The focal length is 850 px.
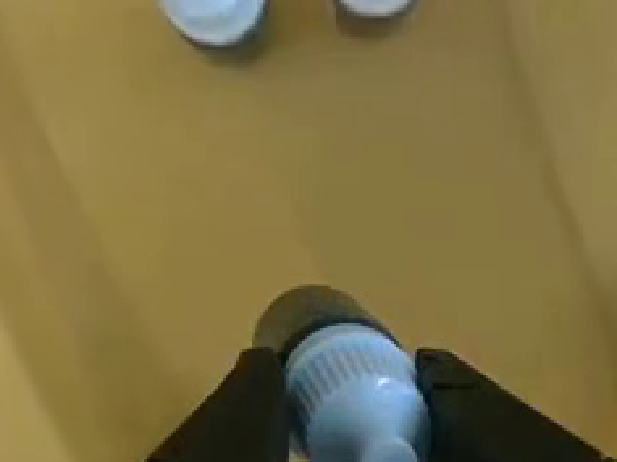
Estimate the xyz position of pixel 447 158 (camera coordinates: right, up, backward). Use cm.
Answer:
(2.9, 1.5, -18.0)

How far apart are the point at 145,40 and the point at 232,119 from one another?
2.5cm

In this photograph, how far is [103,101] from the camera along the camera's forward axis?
0.181 metres

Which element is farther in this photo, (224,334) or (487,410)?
(224,334)

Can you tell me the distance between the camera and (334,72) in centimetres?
17.9

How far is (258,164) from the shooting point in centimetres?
18.1

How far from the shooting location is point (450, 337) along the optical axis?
0.599 feet

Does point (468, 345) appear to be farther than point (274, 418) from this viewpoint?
Yes

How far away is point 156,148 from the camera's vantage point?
0.181 meters

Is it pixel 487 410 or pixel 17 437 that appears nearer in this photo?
pixel 487 410

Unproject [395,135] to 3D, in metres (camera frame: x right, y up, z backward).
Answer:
(0.018, 0.020, -0.180)

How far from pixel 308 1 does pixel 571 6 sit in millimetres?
54

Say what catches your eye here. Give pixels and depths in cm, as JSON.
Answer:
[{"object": "small food coloring bottle", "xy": [350, 395], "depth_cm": 9.2}]

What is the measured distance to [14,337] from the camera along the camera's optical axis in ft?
0.606

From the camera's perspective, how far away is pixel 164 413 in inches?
7.29

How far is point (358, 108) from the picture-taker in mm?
180

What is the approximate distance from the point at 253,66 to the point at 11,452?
0.100 metres

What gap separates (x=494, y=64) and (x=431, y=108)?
1.6cm
